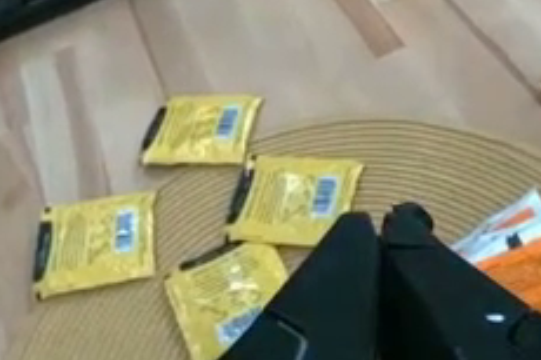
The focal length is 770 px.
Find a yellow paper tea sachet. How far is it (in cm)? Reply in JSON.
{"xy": [95, 248], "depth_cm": 46.2}
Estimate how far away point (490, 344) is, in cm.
6.8
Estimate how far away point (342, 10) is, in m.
0.573
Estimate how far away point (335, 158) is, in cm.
47.5
